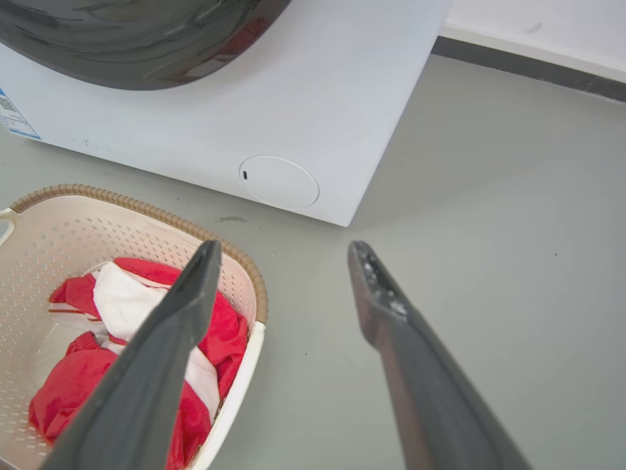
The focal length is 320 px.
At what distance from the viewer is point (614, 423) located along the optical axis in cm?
42.8

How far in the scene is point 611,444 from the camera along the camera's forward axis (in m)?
0.41

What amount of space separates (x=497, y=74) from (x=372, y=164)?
645mm

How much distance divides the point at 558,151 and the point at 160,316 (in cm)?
83.3

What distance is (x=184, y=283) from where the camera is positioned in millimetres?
91

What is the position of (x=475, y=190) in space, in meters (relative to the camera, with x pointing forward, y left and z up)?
(0.608, -0.292, 0.080)

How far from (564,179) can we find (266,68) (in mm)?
628

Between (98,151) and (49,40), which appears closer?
(49,40)

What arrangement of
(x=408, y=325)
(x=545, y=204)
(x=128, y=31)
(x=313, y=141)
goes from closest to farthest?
(x=408, y=325), (x=128, y=31), (x=313, y=141), (x=545, y=204)

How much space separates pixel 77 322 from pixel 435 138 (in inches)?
27.13

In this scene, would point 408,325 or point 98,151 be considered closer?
point 408,325

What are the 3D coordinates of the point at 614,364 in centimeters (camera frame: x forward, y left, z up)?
(47.0, -41.8, -18.0)

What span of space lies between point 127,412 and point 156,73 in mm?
299

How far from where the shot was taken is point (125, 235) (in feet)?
1.24

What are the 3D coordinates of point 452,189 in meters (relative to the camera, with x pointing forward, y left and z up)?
(0.604, -0.250, 0.082)

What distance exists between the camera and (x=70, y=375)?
31.1 cm

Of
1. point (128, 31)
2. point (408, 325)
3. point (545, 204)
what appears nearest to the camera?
point (408, 325)

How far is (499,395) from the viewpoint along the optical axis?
16.92 inches

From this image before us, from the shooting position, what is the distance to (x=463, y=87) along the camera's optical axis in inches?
30.17

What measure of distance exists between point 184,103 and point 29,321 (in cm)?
33.1

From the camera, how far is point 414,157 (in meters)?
0.63

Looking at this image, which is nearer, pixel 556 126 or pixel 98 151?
pixel 98 151

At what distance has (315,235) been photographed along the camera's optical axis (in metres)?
0.52
